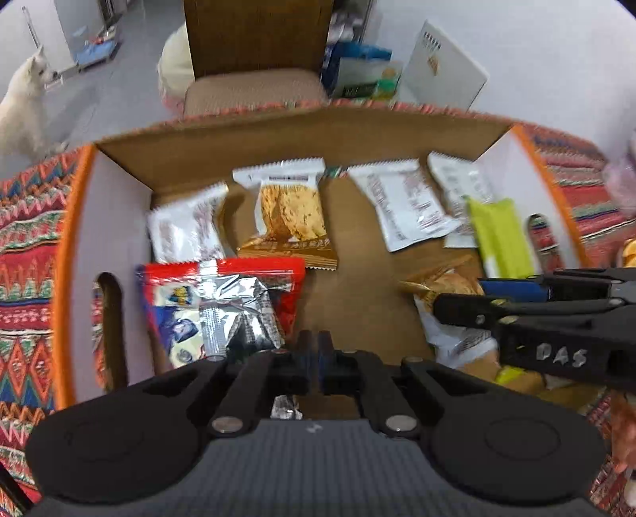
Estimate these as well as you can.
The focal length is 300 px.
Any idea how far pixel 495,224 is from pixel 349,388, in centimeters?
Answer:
17.2
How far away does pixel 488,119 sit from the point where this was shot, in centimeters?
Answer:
19.0
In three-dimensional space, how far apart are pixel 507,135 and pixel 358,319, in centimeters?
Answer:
20.5
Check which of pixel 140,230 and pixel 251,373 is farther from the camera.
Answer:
pixel 140,230
